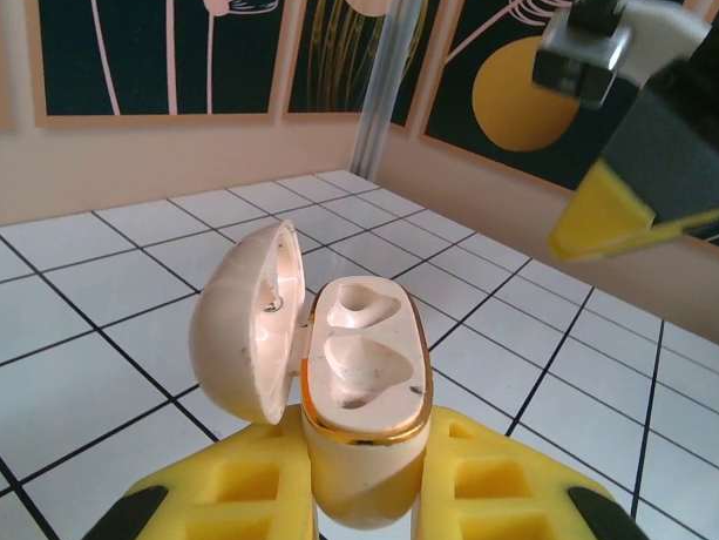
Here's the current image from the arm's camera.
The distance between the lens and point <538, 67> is 25.4 cm.
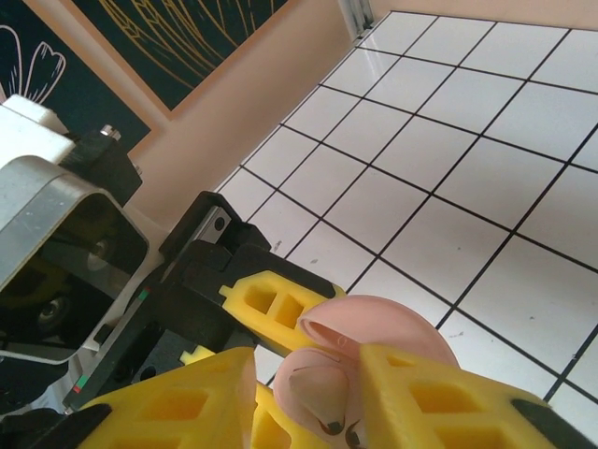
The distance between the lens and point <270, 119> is 65.9 cm.
